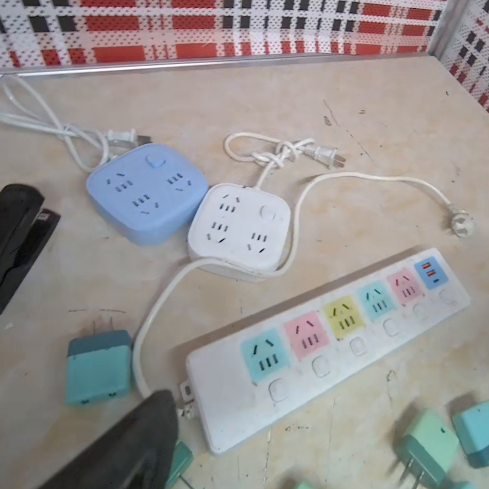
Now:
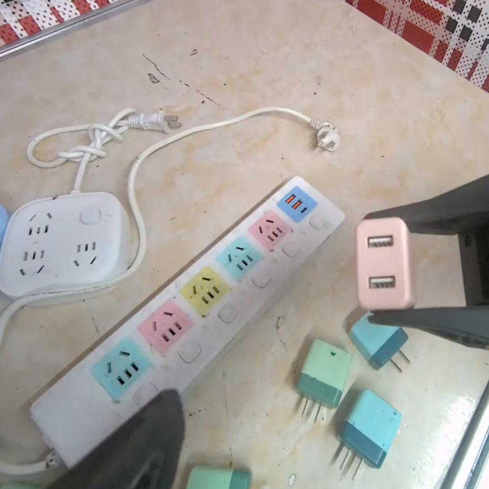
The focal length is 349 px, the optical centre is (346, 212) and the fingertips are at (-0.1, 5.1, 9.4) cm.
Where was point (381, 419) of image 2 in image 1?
out of view
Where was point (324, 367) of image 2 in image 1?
[433, 440]
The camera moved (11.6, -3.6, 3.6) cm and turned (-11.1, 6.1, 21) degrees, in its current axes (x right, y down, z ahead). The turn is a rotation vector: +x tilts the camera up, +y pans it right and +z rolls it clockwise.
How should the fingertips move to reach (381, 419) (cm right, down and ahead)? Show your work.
In image 1: out of view, so can't triangulate
Depth ≈ 30.2 cm
Right of the camera ≈ 3.0 cm
Down from the camera ≈ 16.8 cm
Offset = (right, down, depth) − fingertips = (3.0, 16.8, 30.2) − (-0.1, 5.1, 9.4) = (3.1, 11.7, 20.8) cm
Would closing now pinch that exact spot? no
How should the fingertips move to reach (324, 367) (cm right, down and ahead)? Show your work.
In image 1: (433, 440)
Lens distortion: small
Without the rotation = (433, 440) rotated by (11.1, -6.1, -21) degrees = (445, 317)
Disparity in x = 445 − 324 = 121 px
Pixels from centre = 445 − 346 = 99 px
Depth = (focal length × move right − pixels from centre × move ahead) ÷ disparity = (349 × 11.6 − 99 × 3.6) ÷ 121 = (4048.4 − 356.4) ÷ 121 = 3692 ÷ 121 = 30.5 cm
Right of the camera ≈ -2.0 cm
Down from the camera ≈ 12.7 cm
Offset = (right, down, depth) − fingertips = (-2.0, 12.7, 30.5) − (-0.1, 5.1, 9.4) = (-1.9, 7.6, 21.1) cm
Would closing now pinch that exact spot? no
